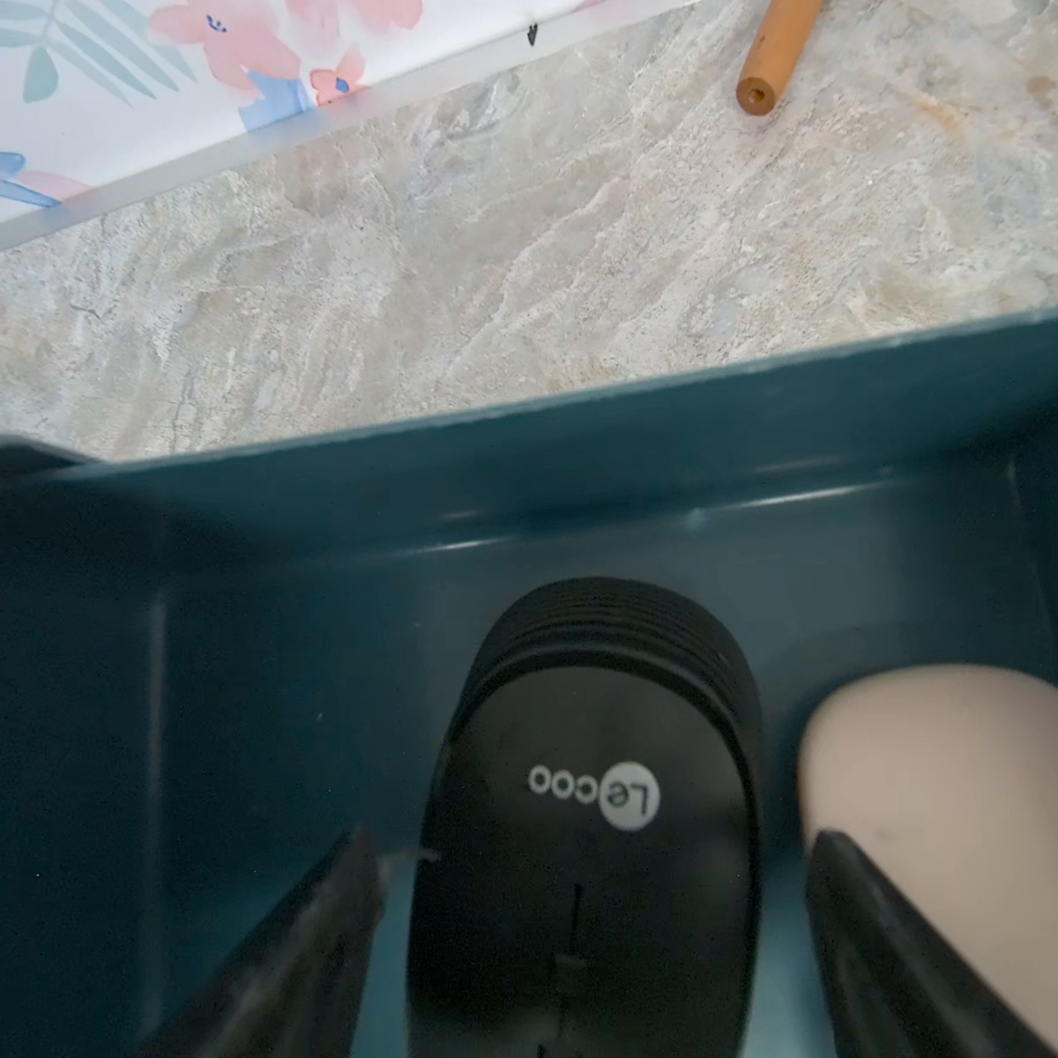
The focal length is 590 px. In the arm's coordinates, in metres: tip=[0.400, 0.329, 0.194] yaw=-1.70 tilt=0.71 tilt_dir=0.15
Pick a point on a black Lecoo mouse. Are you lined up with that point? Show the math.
Black Lecoo mouse: at (593, 823)
Spot straight below the gripper: (608, 867)
Error right in the image ≈ -0.002 m
Error up in the image ≈ 0.007 m
Image right, in the arm's axes = (cos(yaw), sin(yaw)) = (cos(-1.70), sin(-1.70)) = (-0.129, -0.992)
Image up, in the arm's axes = (-sin(yaw), cos(yaw)) = (0.992, -0.129)
Move = error right × image right + error up × image up = -0.002 × (-0.129, -0.992) + 0.007 × (0.992, -0.129) = (0.007, 0.001) m
Target = tip + move = (0.400, 0.329) + (0.007, 0.001) = (0.407, 0.330) m
Distance to move = √(0.007² + 0.001²) = 0.007 m
Lined up (within 0.02 m)? 0.007 < 0.02, so yes
